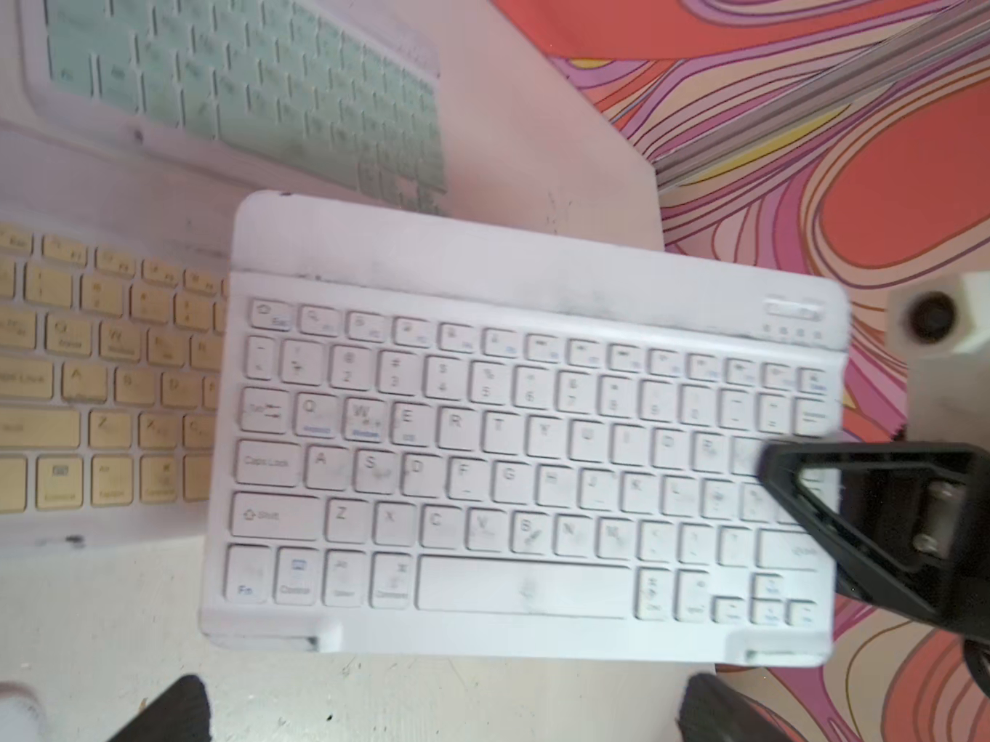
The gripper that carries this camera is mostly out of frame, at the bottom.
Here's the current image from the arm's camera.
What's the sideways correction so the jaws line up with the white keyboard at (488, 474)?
right 16mm
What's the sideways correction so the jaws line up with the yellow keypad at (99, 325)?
left 139mm
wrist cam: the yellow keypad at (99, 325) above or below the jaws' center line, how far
up 34mm
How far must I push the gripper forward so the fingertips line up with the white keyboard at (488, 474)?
roughly 88mm
